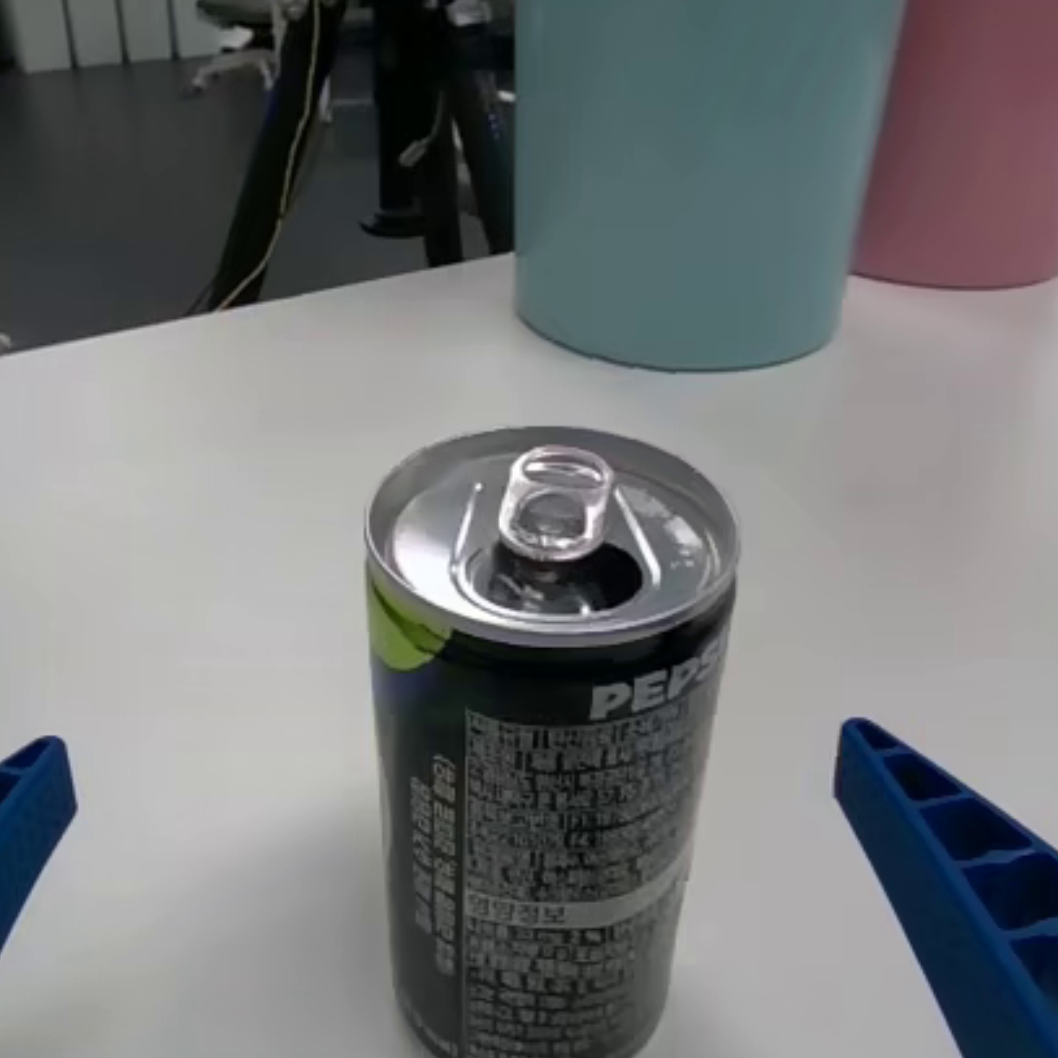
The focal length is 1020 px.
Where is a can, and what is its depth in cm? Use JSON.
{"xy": [547, 664], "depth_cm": 12.6}
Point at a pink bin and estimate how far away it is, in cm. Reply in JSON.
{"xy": [986, 144], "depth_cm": 46.8}
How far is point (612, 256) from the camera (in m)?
0.41
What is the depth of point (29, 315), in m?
2.73
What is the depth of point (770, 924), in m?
0.20
